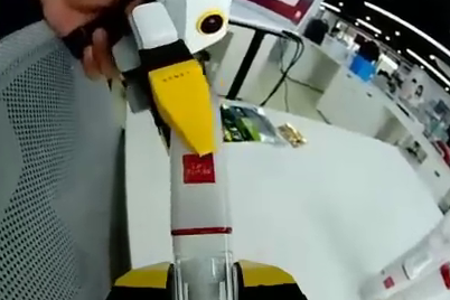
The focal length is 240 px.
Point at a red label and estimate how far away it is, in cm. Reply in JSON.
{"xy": [198, 169], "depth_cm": 11.0}
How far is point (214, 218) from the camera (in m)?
0.10
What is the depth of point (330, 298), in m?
0.24
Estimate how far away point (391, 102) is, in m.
2.54
